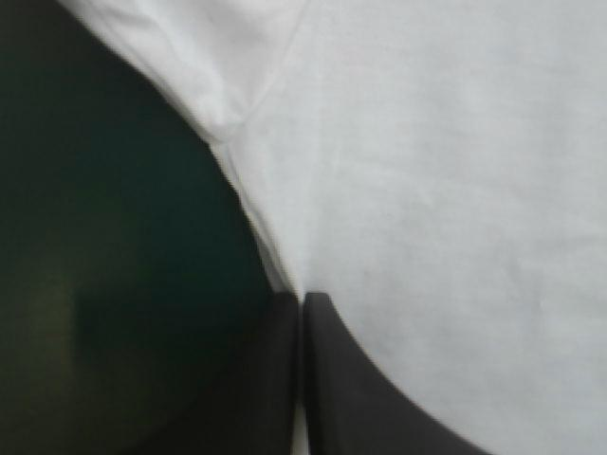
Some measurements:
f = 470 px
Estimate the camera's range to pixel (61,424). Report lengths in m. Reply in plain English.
0.121 m from the camera.
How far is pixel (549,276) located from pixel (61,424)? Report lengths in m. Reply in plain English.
The distance is about 0.136 m.
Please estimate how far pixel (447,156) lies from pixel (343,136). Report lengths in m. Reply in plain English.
approx 0.029 m
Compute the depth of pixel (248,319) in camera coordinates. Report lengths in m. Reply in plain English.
Depth: 0.123 m.
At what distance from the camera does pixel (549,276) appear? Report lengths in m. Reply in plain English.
It's 0.132 m away.
